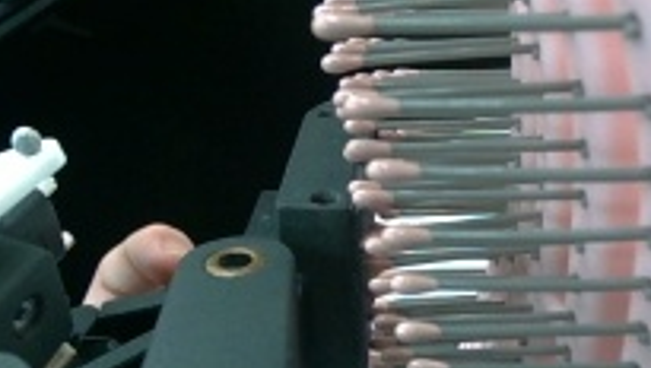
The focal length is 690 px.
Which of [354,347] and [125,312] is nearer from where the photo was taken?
[354,347]

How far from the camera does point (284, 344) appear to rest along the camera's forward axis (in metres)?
0.064

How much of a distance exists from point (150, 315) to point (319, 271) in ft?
0.390

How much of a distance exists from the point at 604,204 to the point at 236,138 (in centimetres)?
115.8

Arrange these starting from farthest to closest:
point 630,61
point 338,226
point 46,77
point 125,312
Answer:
1. point 46,77
2. point 125,312
3. point 338,226
4. point 630,61

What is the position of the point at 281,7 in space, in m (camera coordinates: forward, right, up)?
(1.171, -0.071, 0.296)

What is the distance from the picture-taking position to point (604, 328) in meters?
0.067

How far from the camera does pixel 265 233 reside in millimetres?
88

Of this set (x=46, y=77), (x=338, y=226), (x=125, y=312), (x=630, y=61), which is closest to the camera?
(x=630, y=61)

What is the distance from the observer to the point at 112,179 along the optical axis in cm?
118.3

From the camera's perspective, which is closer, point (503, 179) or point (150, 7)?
point (503, 179)

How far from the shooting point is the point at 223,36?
1.165 m

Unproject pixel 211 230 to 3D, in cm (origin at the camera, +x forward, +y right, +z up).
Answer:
(122.7, -19.1, -7.9)

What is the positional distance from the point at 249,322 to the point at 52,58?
1149mm

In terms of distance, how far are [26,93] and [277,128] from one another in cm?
38.9

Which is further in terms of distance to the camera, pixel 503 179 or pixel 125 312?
pixel 125 312

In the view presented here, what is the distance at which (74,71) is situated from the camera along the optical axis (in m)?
1.133

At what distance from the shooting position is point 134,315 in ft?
0.626

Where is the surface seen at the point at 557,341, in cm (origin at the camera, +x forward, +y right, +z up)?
(7.6, 2.6, -1.8)

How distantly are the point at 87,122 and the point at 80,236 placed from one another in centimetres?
18.9

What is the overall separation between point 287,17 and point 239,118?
190 mm

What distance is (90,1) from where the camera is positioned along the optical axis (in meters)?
1.110

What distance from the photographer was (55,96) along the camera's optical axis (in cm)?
113.7
